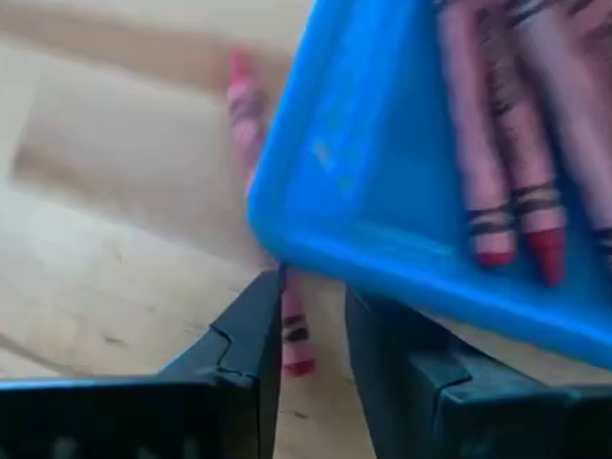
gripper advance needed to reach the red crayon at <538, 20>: 1.0 inches
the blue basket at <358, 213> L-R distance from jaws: Right 0.4 inches
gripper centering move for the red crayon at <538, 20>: Right 2.1 inches, up 2.4 inches
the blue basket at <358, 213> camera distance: 4.7 inches
